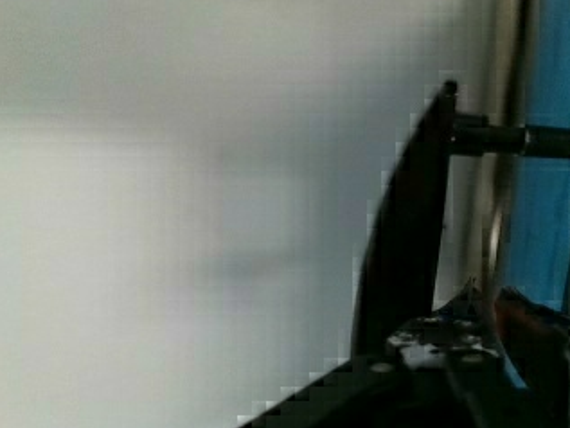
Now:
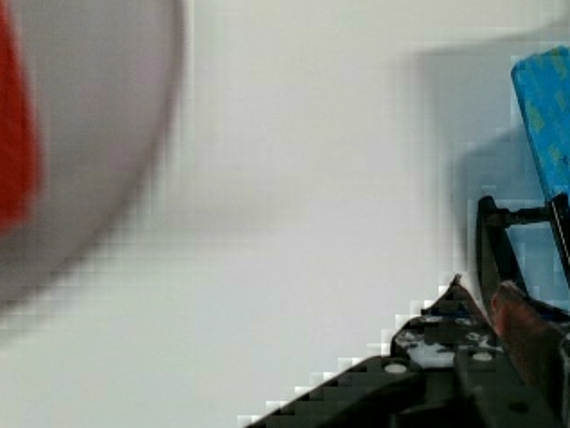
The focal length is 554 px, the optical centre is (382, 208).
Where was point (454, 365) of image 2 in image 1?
on the gripper
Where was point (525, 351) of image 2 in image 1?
on the gripper
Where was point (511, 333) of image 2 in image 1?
on the gripper
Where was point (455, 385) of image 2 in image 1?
on the gripper
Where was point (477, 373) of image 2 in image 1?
on the gripper
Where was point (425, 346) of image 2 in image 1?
on the gripper
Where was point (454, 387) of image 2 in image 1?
on the gripper
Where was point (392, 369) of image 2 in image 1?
on the gripper
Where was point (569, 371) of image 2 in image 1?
on the gripper
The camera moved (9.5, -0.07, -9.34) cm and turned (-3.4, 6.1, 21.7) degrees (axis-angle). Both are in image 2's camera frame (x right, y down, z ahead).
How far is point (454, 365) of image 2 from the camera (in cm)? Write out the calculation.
In image 1: it moves with the camera, so can't triangulate
Estimated depth: about 11.0 cm
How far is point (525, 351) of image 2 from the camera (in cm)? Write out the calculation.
In image 1: it moves with the camera, so can't triangulate
Estimated depth: about 12.3 cm
